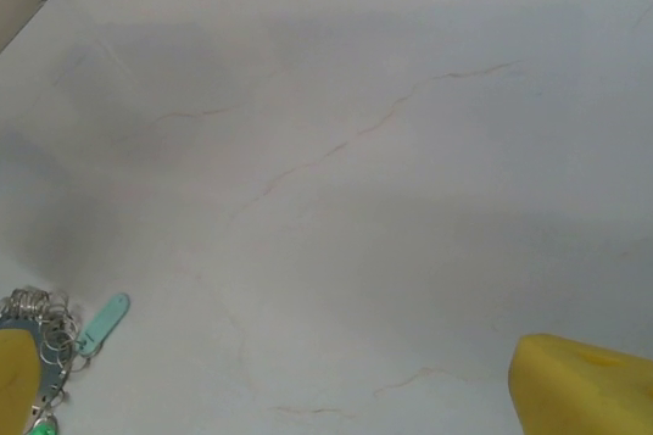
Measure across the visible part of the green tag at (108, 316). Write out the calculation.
Actual size ≈ 5.0 cm
Opposite edges: (80, 353), (125, 294)
Size in pixels = √((125 − 80)² + (353 − 294)²) = 74 px
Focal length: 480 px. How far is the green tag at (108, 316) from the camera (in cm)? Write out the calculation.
Depth = focal length × actual size / size in pixels = 480 × 5.0 / 74 = 32.4 cm
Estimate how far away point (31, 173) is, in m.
0.493
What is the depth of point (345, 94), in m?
0.380
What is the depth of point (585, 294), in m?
0.237
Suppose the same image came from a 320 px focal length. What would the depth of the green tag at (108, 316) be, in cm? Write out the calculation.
Depth = focal length × actual size / size in pixels = 320 × 5.0 / 74 = 21.6 cm
